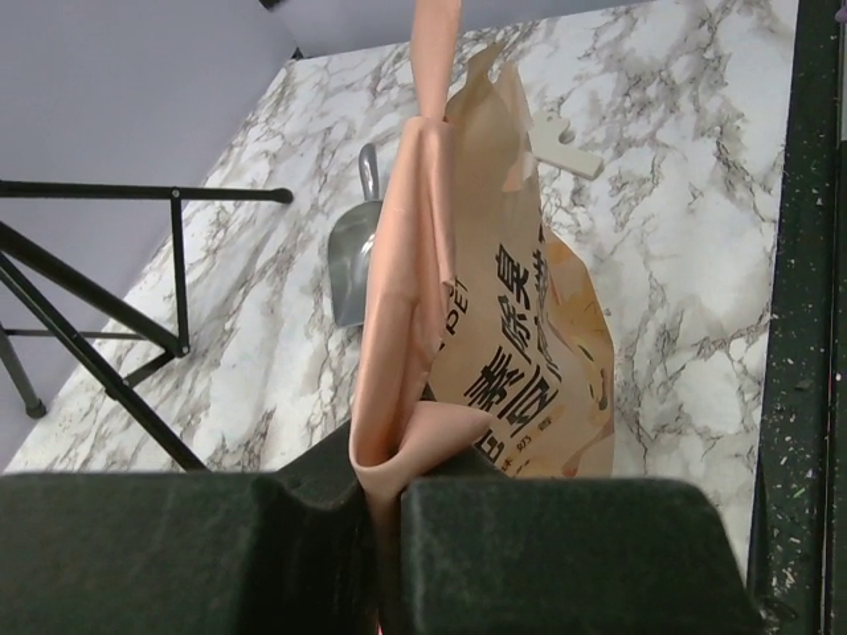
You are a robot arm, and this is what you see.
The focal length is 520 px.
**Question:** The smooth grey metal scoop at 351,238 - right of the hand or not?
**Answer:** no

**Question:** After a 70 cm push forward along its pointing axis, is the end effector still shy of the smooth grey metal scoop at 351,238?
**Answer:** no

